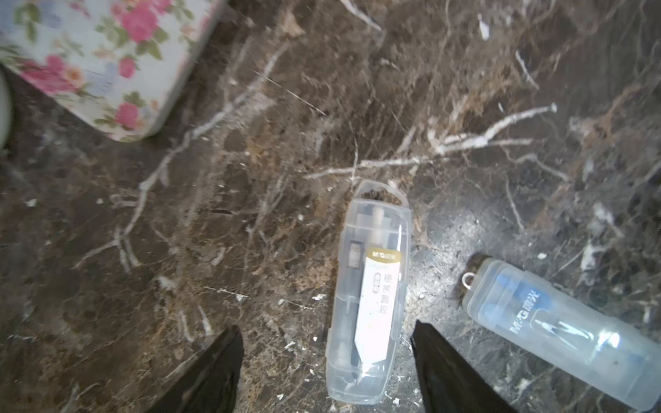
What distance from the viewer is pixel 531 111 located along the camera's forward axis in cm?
15.4

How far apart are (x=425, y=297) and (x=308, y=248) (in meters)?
0.09

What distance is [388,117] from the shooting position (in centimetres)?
16.0

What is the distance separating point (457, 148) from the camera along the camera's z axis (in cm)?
15.9

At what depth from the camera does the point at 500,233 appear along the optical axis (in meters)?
0.16

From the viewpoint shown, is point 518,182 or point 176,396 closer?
point 176,396

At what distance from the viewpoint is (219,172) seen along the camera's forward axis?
6.66 inches

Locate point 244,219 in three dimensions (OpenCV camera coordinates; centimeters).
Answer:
(-6.1, 0.9, 17.0)

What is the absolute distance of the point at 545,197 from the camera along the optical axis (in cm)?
15.7

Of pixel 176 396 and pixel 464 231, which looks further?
pixel 464 231

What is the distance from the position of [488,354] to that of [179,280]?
0.768ft

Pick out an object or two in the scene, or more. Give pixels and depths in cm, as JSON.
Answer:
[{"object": "table", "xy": [250, 178], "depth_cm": 16.8}]

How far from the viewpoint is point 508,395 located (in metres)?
0.17

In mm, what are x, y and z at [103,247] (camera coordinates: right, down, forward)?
(-173, 30, 178)

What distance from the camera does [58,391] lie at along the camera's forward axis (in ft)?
0.62

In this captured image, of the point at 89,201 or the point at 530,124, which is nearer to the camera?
the point at 530,124

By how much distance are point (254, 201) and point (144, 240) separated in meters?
0.09

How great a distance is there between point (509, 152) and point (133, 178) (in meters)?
0.27
